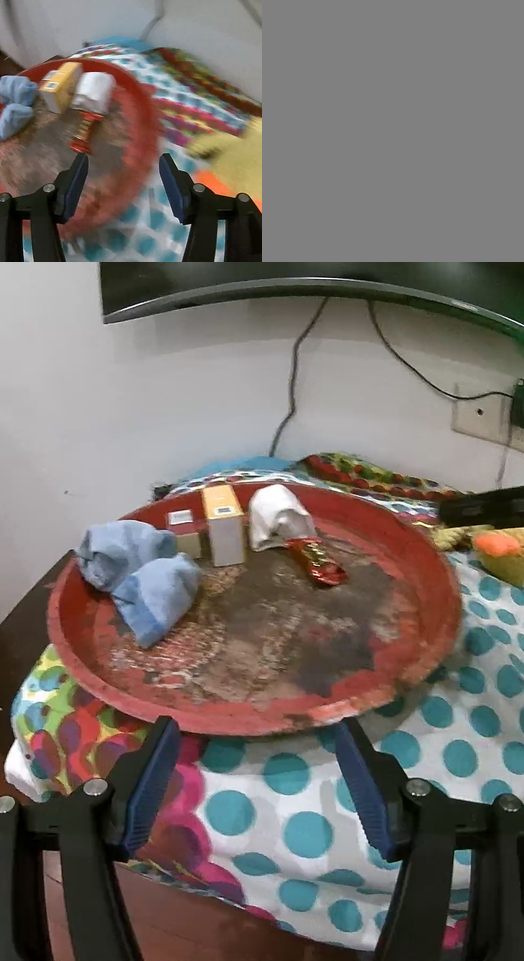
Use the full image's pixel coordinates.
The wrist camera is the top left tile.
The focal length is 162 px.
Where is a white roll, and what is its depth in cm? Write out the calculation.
Position in the image: (95, 92)
Opposite edges: (88, 111), (100, 72)
Size in pixels = √((100 - 88)² + (111 - 72)²) = 41 px
Actual size ≈ 6.5 cm
Depth = focal length · actual size / size in pixels = 162 · 6.5 / 41 = 25.7 cm
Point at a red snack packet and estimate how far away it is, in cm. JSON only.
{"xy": [86, 130], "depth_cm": 22.7}
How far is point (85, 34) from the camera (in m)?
0.523
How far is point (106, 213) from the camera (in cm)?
13.1
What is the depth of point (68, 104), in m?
0.277
